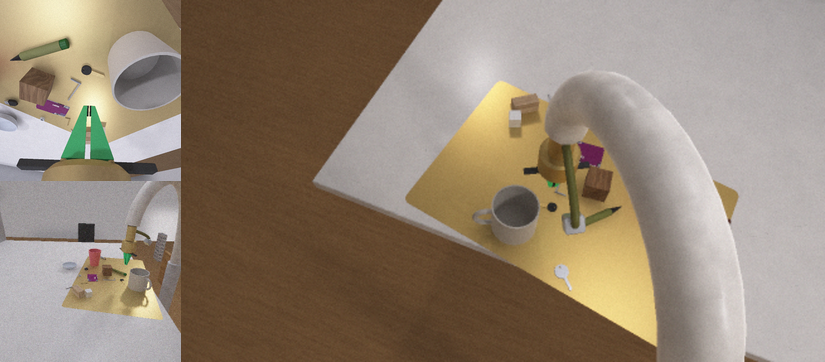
### Estimate how far the card at (54, 108) lies from the mug at (148, 73) in the physical scene. Tell me briefly.
Around 24.6 cm, point to point.

### what is distance of the block at (36, 86) to the camera
Answer in a sentence.
Its depth is about 19.1 cm.

### Which is nearer to the camera, would you say: the marker at (42, 50) or the spot at pixel (106, 128)? Answer in a sentence.
The marker at (42, 50) is nearer.

### What's the distance to the nut at (42, 119) from the camera position? Tell me briefly.
Somewhere near 33.3 cm.

### Which of the card at (54, 108) or the mug at (148, 73) is the shorter distance from the camera? Answer in a sentence.
The closer one is the mug.

### Estimate how far from the lens the hex key at (75, 89) is. Answer in a sentence.
The depth is 24.8 cm.

### Find the depth of the spot at pixel (167, 60). Answer in a sentence.
The spot at pixel (167, 60) sits about 16.4 cm away.

